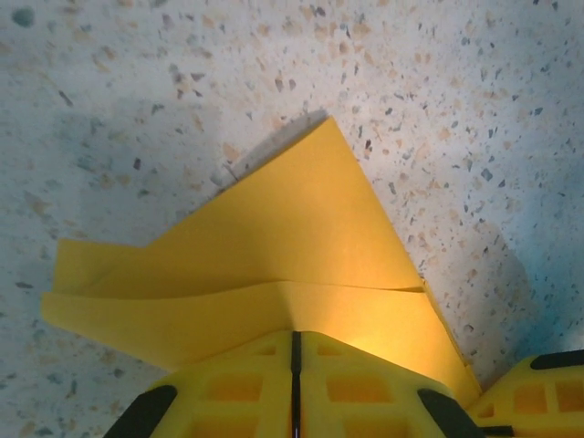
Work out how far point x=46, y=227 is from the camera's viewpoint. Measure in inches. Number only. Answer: 2.8
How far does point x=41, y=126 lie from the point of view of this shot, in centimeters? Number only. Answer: 6.8
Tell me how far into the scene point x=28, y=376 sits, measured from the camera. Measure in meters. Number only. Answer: 0.075
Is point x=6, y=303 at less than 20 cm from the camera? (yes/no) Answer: Yes.
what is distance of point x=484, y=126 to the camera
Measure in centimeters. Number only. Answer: 10.7
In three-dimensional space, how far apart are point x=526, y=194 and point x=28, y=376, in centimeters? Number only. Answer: 14.8
